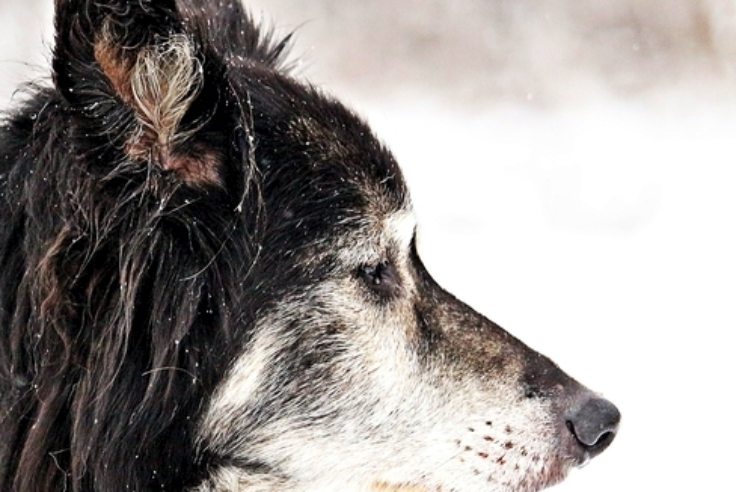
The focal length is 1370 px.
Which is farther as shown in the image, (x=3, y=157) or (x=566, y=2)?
(x=566, y=2)

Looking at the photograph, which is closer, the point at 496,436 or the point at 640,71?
the point at 496,436

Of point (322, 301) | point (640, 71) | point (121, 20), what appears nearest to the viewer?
point (121, 20)

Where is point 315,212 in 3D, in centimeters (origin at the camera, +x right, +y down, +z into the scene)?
(-10, -6, 254)

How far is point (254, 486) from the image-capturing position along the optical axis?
2.51 m

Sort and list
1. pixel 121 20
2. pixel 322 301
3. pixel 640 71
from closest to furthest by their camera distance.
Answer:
pixel 121 20 < pixel 322 301 < pixel 640 71

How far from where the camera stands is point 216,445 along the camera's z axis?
2.45 meters

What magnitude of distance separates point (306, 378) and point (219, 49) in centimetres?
68

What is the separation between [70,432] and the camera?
2.33 metres

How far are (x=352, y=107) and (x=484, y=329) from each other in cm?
52

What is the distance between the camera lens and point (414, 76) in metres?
9.94

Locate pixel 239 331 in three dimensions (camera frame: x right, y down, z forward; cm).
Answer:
(-23, 15, 243)

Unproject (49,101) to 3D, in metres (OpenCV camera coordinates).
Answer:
(-0.55, -0.25, 2.36)

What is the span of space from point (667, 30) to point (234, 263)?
820 cm

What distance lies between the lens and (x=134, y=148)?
7.50 ft

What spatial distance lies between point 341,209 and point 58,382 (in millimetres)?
622

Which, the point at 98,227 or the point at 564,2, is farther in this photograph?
the point at 564,2

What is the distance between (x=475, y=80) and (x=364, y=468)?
757 centimetres

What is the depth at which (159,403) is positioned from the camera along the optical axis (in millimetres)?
2360

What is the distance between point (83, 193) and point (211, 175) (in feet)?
0.82

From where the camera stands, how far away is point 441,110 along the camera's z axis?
32.1 ft

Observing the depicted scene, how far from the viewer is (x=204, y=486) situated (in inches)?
97.2

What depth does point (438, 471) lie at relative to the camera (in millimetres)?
2674
